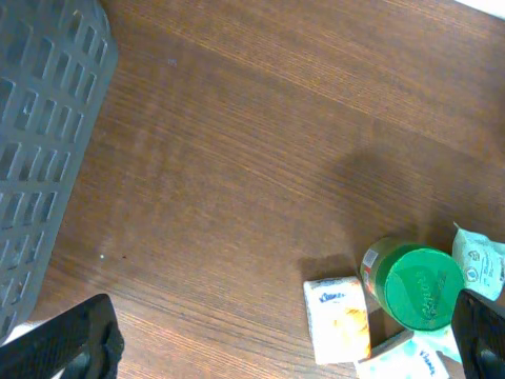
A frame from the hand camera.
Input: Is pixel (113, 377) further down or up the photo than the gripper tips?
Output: In the photo, pixel (113, 377) appears further down.
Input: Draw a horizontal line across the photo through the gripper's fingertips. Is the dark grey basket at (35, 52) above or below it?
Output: The dark grey basket at (35, 52) appears above the gripper's fingertips in the photo.
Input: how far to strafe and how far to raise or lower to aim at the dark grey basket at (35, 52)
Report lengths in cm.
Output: It needs 16.9 cm to the left and 5.6 cm up.
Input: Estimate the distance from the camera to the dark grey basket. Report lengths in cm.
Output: About 22.6 cm.
